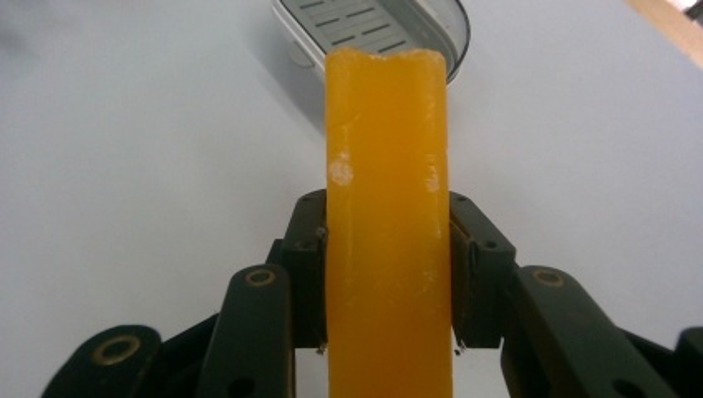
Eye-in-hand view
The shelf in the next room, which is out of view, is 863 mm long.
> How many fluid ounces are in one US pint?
There are 16 US fluid ounces in one US pint.
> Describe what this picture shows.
A dark gripper holds an orange bar above a pale surface, with a grey slotted dish with a clear rim near the top edge.
> If I drew a straight line from the orange soap bar at (387, 206) to the soap dish at (377, 29), how long would it be? Roughly is fine.
16 centimetres
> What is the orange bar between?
It is between the two dark jaws of the gripper.
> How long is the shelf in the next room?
The shelf is 863 mm long.
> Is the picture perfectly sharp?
No, it looks a little soft and grainy.
